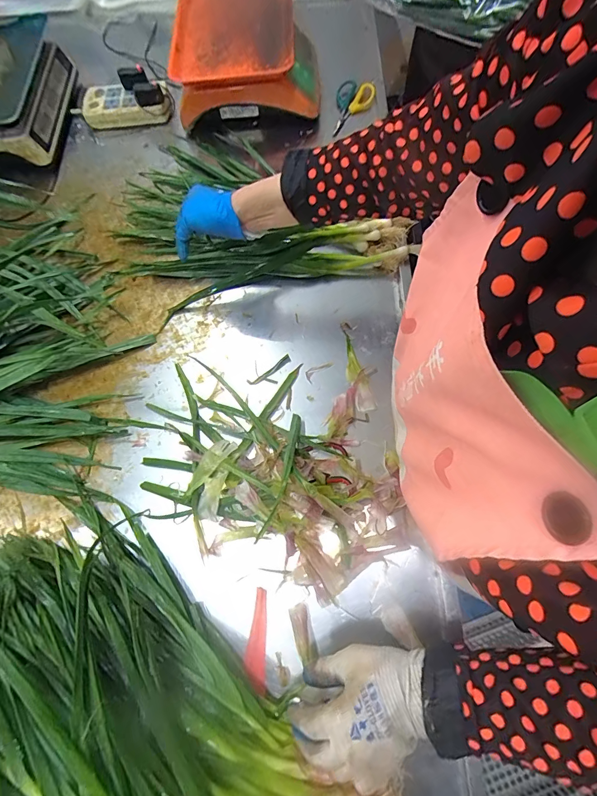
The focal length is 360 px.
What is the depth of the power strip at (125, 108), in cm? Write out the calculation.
Opposite edges: (80, 110), (172, 102)
Physical size ≈ 20.5 cm
Size in the image = √((172 − 80)² + (110 − 102)²) = 92 px
Distance = focal length × physical size ÷ size in the image = 360 × 20.5 ÷ 92 = 80.2 cm
